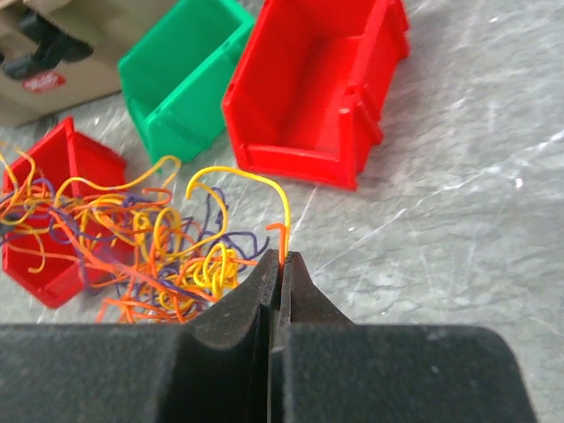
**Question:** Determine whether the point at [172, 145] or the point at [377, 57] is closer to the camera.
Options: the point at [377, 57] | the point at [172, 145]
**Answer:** the point at [377, 57]

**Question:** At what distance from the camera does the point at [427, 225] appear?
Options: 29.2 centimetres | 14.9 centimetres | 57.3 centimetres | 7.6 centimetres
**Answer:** 29.2 centimetres

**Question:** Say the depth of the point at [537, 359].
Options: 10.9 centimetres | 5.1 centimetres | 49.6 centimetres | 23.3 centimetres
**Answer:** 23.3 centimetres

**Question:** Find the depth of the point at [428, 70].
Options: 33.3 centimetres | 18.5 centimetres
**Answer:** 33.3 centimetres

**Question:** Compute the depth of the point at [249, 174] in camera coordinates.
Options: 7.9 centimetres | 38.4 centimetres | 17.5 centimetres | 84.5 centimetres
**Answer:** 38.4 centimetres

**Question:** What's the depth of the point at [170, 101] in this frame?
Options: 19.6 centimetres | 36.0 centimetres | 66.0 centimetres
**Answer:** 36.0 centimetres

